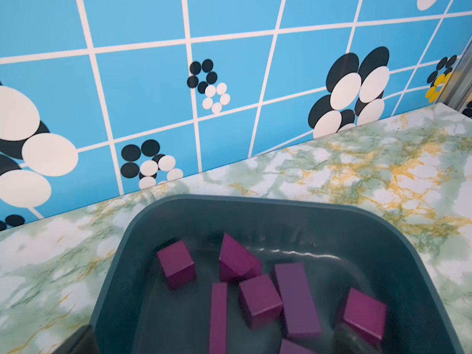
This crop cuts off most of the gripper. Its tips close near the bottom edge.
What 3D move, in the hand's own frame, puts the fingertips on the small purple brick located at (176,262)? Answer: left 0.030 m, then down 0.078 m, then forward 0.129 m
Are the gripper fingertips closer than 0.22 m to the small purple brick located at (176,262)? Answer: yes
